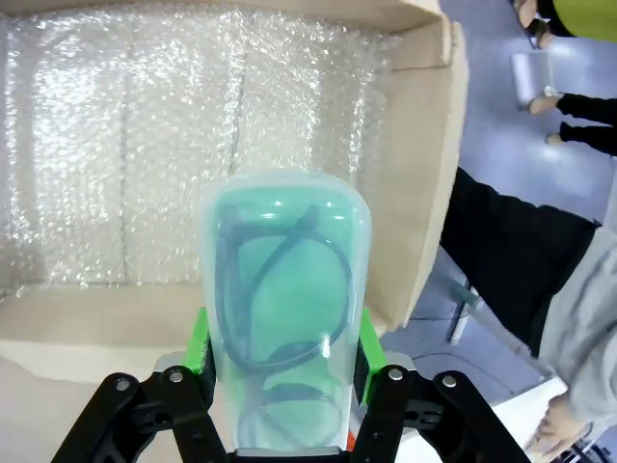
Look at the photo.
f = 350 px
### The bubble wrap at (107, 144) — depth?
Roughly 0.246 m.

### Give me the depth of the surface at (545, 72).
Roughly 1.429 m.

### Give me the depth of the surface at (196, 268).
Roughly 0.309 m.

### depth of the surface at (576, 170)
Roughly 1.823 m.

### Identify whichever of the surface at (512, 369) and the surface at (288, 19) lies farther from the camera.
The surface at (512, 369).

